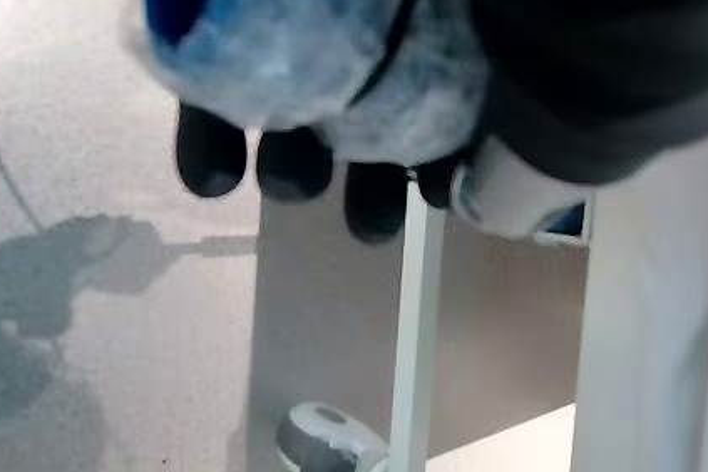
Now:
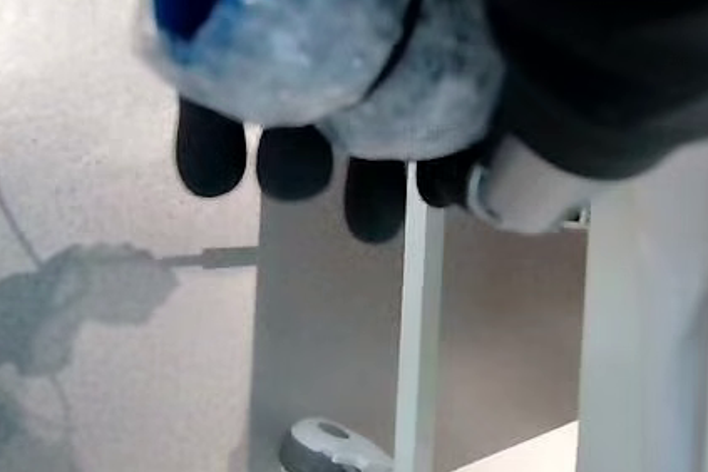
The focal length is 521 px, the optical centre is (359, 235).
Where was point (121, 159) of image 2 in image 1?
[121, 148]
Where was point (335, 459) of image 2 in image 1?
[332, 444]
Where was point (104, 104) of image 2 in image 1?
[104, 92]
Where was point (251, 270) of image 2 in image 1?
[251, 260]
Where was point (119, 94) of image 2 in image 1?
[119, 82]
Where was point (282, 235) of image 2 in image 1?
[282, 223]
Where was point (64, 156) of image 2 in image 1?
[64, 145]
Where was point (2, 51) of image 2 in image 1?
[1, 37]
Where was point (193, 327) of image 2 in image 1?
[193, 314]
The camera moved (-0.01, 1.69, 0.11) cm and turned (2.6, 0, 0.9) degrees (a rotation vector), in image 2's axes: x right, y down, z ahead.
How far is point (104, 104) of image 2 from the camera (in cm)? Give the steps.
In image 1: (104, 92)
Lens distortion: small
With the camera's turn undone = (104, 92) rotated by (-2.6, 0, -0.9) degrees = (105, 121)
Parallax in y = 121 − 104 = 17 px
Pixels from centre = 121 − 235 = -114 px
Depth = (focal length × move down − pixels from centre × move ahead) / parallax = (521 × 1.69 − (-114) × 0.11) / 17 = (880.49 − (-12.54)) / 17 = 893.03 / 17 = 52.5 cm
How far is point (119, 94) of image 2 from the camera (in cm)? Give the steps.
In image 1: (119, 82)
Lens distortion: small
With the camera's turn undone = (119, 82) rotated by (-2.6, 0, -0.9) degrees = (120, 111)
Parallax in y = 111 − 94 = 17 px
Pixels from centre = 111 − 235 = -124 px
Depth = (focal length × move down − pixels from centre × move ahead) / parallax = (521 × 1.69 − (-124) × 0.11) / 17 = (880.49 − (-13.64)) / 17 = 894.13 / 17 = 52.6 cm
